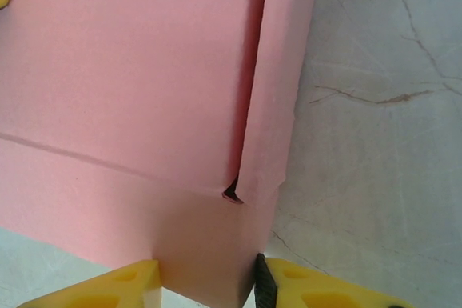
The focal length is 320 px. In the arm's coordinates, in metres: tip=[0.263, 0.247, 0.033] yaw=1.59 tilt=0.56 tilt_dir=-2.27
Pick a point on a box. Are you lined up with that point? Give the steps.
Box: pixel (200, 251)
Going straight down, the gripper lands at: (209, 274)
Gap right in the picture ≈ 0.000 m
Gap up in the picture ≈ 0.011 m
Picture right, in the arm's axes = (cos(yaw), sin(yaw)) = (cos(1.59), sin(1.59)) = (-0.019, 1.000)
Picture up, in the arm's axes = (-sin(yaw), cos(yaw)) = (-1.000, -0.019)
Move = gap right × picture right + gap up × picture up = 0.000 × (-0.019, 1.000) + 0.011 × (-1.000, -0.019) = (-0.011, 0.000) m
New position = tip + move = (0.263, 0.247) + (-0.011, 0.000) = (0.252, 0.247) m
Length of the move = √((-0.011)² + 0.000²) = 0.011 m
Lined up (within 0.02 m)? 0.011 < 0.02, so yes
